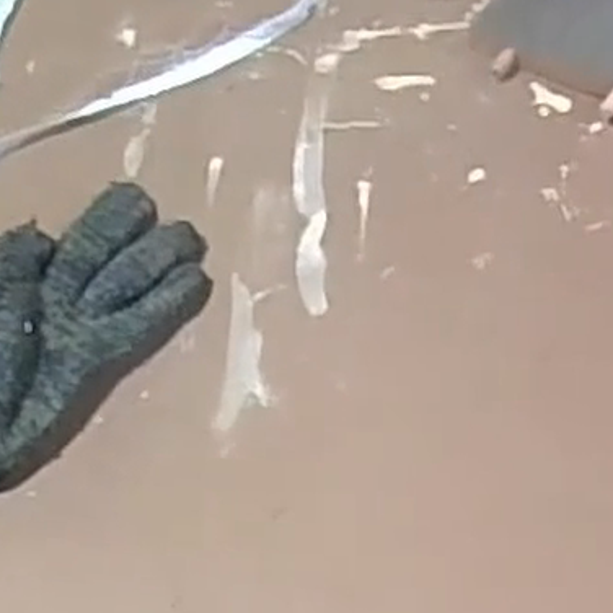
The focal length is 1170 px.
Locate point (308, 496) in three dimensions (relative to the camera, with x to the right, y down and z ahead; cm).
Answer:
(0.1, 8.1, 50.0)

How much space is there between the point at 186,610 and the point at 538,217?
25.4cm

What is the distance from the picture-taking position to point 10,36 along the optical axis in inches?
27.52

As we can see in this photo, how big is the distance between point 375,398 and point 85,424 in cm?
13.2

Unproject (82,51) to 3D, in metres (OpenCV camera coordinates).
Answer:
(-0.127, -0.144, 0.690)

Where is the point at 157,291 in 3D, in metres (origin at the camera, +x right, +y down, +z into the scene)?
(-0.070, -0.007, 0.560)

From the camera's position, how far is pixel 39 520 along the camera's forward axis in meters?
0.52

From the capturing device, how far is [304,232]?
23.09 inches

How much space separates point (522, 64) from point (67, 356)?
0.924 ft

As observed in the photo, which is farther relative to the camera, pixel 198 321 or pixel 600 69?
pixel 600 69

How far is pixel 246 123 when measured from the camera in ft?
2.08

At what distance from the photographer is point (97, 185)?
617mm

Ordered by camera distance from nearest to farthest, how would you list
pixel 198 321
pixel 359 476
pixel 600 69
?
pixel 359 476, pixel 198 321, pixel 600 69

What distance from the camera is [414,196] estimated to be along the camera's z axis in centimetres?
59.1

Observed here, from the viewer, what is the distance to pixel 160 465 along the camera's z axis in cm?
51.9

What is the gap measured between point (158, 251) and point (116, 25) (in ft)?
0.63

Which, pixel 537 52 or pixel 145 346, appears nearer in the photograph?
pixel 145 346

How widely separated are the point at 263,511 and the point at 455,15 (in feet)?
1.02

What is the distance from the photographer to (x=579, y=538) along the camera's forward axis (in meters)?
0.48

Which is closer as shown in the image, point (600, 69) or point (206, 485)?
point (206, 485)

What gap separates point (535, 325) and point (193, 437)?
16.7cm

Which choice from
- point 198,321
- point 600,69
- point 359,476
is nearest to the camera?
point 359,476

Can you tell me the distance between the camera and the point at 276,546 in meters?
0.48
